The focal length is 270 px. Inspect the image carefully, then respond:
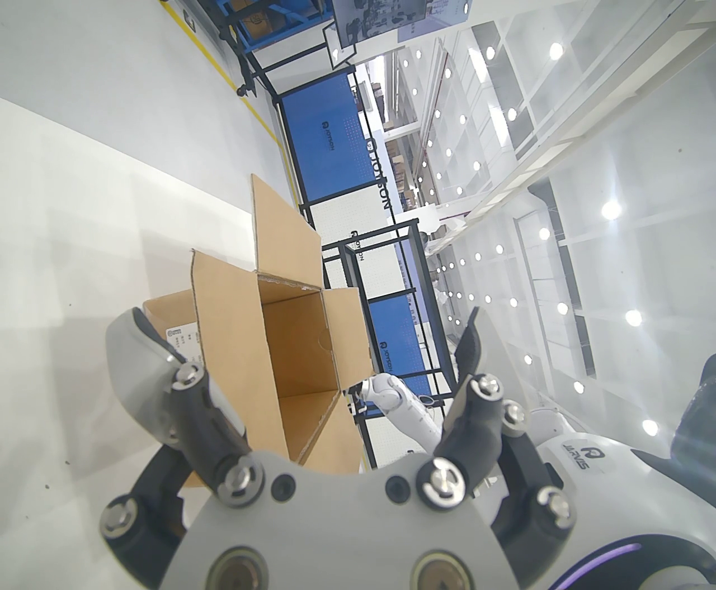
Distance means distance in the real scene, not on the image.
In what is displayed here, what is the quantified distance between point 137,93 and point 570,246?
5426 millimetres

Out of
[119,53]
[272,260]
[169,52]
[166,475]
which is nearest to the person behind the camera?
[166,475]

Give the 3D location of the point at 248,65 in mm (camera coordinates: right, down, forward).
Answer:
(-884, -2199, 2395)

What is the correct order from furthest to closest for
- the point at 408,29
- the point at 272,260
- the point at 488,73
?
the point at 488,73 > the point at 408,29 > the point at 272,260

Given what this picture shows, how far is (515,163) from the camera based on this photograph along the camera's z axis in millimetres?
4258

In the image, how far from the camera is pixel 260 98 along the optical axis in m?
2.821

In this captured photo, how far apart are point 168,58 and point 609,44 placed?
4388 millimetres

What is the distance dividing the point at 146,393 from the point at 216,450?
0.102 ft

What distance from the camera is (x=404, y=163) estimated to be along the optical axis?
5694 mm

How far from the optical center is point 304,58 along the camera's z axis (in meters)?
2.847

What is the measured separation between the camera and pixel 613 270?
11.771 feet

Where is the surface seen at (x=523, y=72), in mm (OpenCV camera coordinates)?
(2588, -3251, 3551)

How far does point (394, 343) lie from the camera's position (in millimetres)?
3344

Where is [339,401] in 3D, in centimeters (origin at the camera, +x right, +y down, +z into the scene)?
(-0.6, 20.1, 52.4)

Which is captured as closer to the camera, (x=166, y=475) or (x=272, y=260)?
(x=166, y=475)

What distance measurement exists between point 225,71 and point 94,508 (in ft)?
9.519

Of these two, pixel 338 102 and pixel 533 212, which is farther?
pixel 533 212

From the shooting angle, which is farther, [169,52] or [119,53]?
[169,52]

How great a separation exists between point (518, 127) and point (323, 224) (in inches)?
140.97

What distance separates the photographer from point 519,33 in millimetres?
3374

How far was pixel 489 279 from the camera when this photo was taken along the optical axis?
19.134 ft

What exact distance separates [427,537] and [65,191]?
1.336 ft

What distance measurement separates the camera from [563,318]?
4.382 metres
